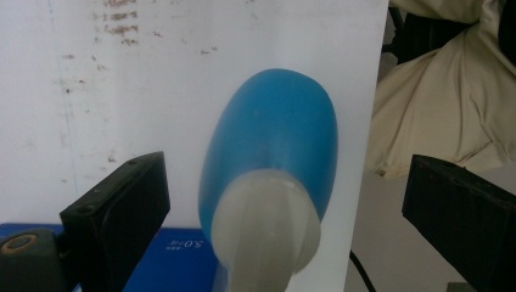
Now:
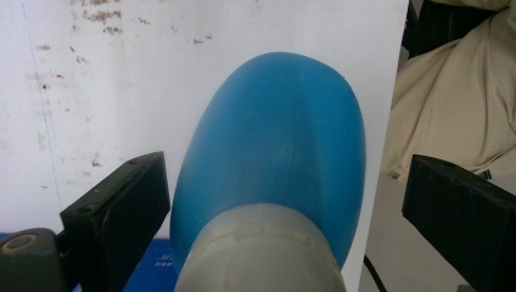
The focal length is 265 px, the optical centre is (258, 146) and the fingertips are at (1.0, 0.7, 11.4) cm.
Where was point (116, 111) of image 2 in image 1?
[131, 113]
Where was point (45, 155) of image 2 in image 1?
[66, 151]
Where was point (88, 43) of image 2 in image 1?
[108, 53]
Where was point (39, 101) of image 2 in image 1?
[62, 104]
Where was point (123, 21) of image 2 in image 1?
[139, 34]
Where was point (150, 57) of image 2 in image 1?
[162, 66]
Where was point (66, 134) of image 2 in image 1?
[85, 133]
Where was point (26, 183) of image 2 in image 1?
[47, 177]
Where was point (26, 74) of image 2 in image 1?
[51, 80]
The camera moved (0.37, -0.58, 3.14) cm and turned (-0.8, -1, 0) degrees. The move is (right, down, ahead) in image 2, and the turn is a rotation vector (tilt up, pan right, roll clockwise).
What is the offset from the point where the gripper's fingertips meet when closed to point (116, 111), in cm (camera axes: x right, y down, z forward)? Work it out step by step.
In image 1: (131, 113)
Lens distortion: small
With the camera's turn undone = (131, 113) rotated by (0.8, 1, 0) degrees = (136, 110)
Disparity in x = 136 - 116 = 20 px
Pixels from centre = 136 - 258 = -122 px
Depth = (focal length * move right - pixels from centre * move ahead) / disparity = (265 * 0.37 - (-122) * 3.14) / 20 = (98.05 - (-383.08)) / 20 = 481.13 / 20 = 24.1 cm
Right of the camera = (x - centre x) * depth / focal length = (116 - 258) * 24.1 / 265 = -12.9 cm
Down from the camera = (y - centre y) * depth / focal length = (111 - 146) * 24.1 / 265 = -3.2 cm
From the fingertips = (right, down, depth) - fingertips = (-12.9, -3.2, 24.1) - (1.0, 0.7, 11.4) = (-13.9, -3.9, 12.7) cm
Is that point where the fingertips would close? no
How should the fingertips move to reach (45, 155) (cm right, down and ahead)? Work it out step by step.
In image 1: (66, 151)
Lens distortion: small
With the camera's turn undone = (66, 151) rotated by (0.8, 1, 0) degrees = (73, 147)
Disparity in x = 73 - 45 = 28 px
Pixels from centre = 73 - 258 = -185 px
Depth = (focal length * move right - pixels from centre * move ahead) / disparity = (265 * 0.37 - (-185) * 3.14) / 28 = (98.05 - (-580.9)) / 28 = 678.95 / 28 = 24.2 cm
Right of the camera ≈ -19.6 cm
Down from the camera ≈ 0.8 cm
From the fingertips = (right, down, depth) - fingertips = (-19.6, 0.8, 24.2) - (1.0, 0.7, 11.4) = (-20.6, 0.1, 12.8) cm
Is that point where the fingertips would close? no
